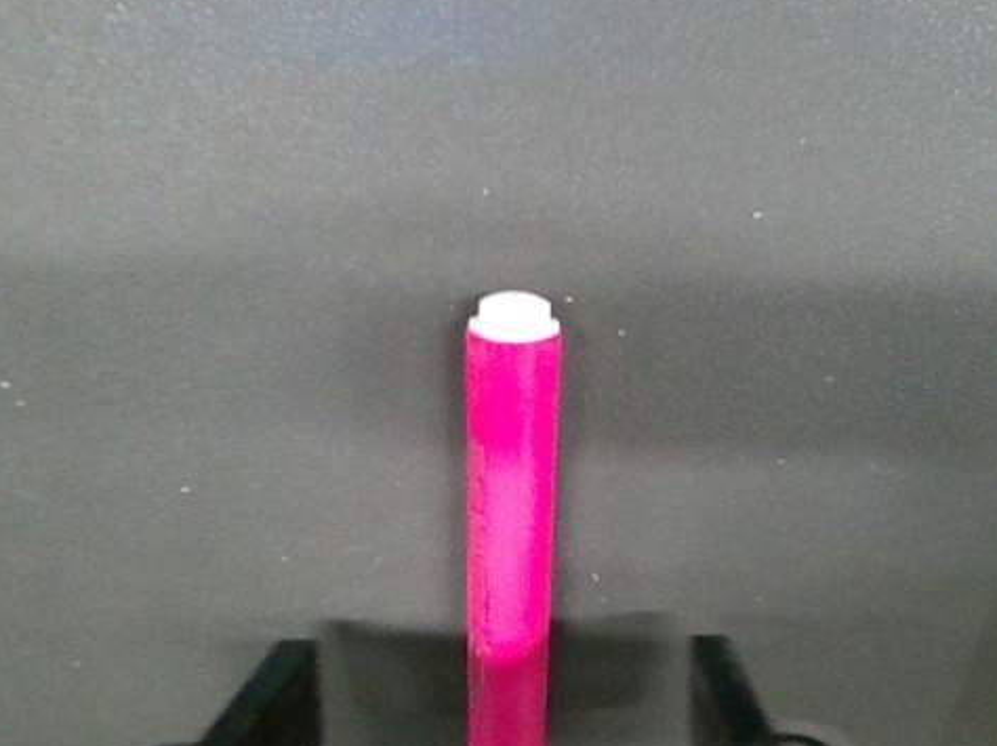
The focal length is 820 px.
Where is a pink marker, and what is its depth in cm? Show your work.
Location: (510, 555)
Opposite edges: (465, 592), (552, 592)
Size in pixels = 552 − 465 = 87 px
Actual size ≈ 1.6 cm
Depth = focal length × actual size / size in pixels = 820 × 1.6 / 87 = 15.1 cm
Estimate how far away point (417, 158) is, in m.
0.13
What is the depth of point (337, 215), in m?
0.14
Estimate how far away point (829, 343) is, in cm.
14.6
